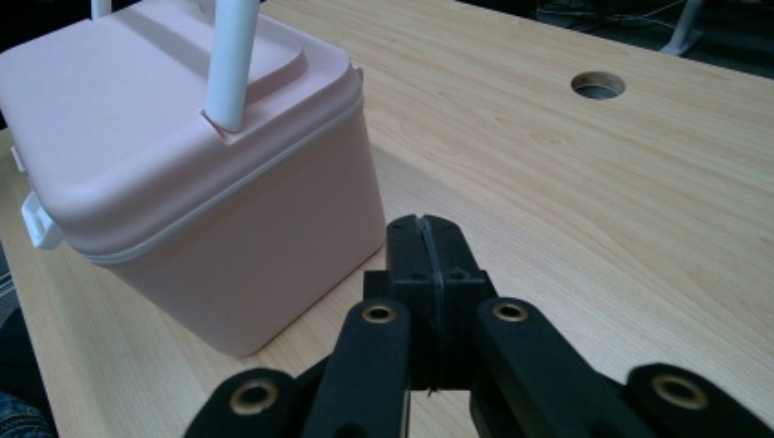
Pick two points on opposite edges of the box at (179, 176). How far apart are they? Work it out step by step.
Physical span ≈ 20.8 cm
Endpoints: (27, 199), (368, 148)
Span in pixels = √((368 - 27)² + (199 - 148)²) = 345 px
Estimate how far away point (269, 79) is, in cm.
18.6
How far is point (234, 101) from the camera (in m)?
0.17
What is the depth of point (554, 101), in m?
0.39
